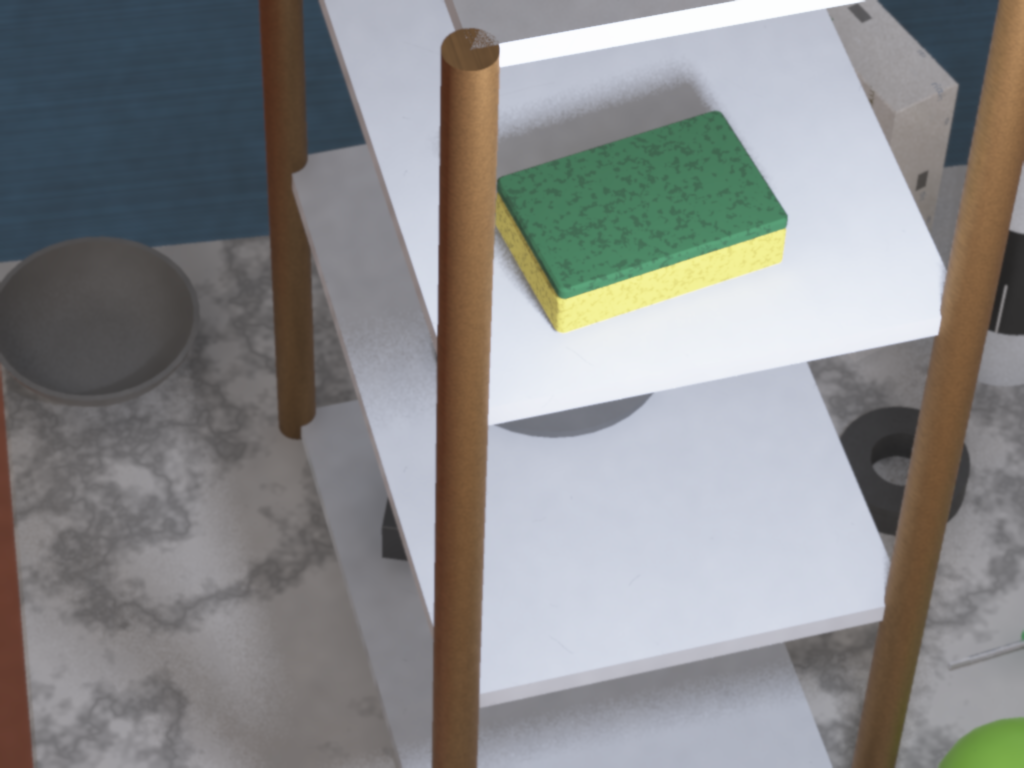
Comparing the sponge at (640, 221) with the bowl, the object at greater depth is the bowl.
Measured in 3D, the distance from the bowl at (96, 321) to the sponge at (640, 221) is 0.5 m.
From one end to the other, the sponge at (640, 221) is roughly 0.1 m.
